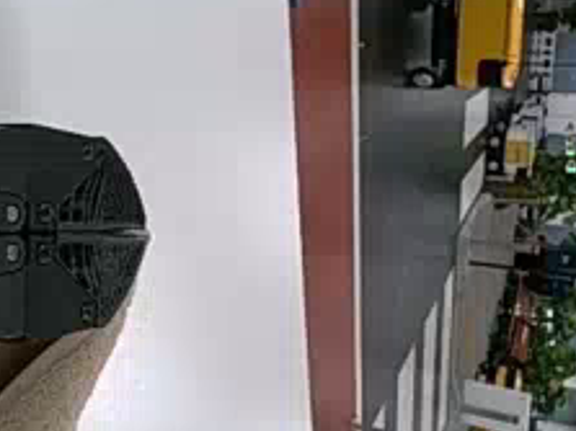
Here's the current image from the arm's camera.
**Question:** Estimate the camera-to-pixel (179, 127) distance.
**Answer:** 430 mm

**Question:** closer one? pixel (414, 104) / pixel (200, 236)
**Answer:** pixel (200, 236)

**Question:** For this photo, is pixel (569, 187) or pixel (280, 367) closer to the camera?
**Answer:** pixel (280, 367)

